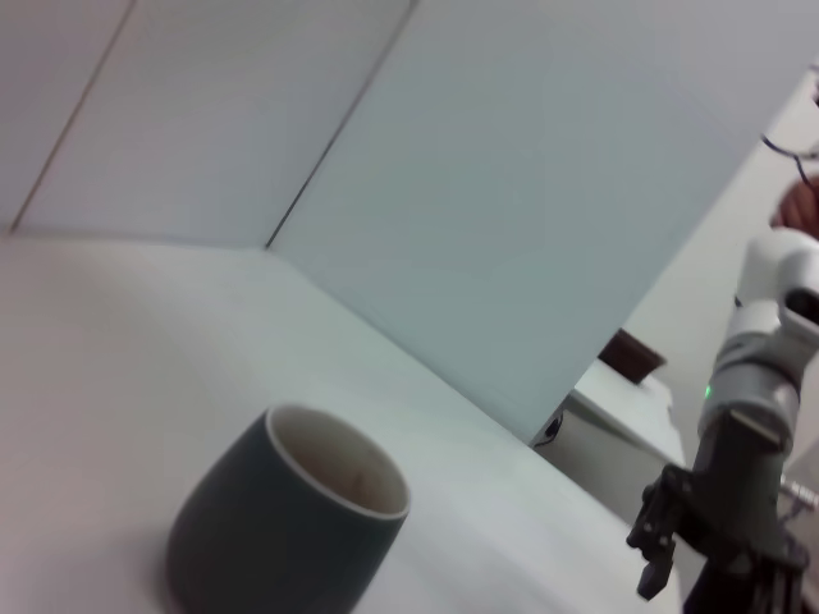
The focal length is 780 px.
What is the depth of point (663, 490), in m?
0.471
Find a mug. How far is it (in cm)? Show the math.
Pixel: (289, 523)
Edges: (201, 481), (373, 578)
Span in the image = √((373 - 201)² + (578 - 481)²) = 197 px
Real span ≈ 8.6 cm
Distance = focal length · real span / span in the image = 780 · 8.6 / 197 = 34.1 cm
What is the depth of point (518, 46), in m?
0.852
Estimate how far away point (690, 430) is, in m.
2.447
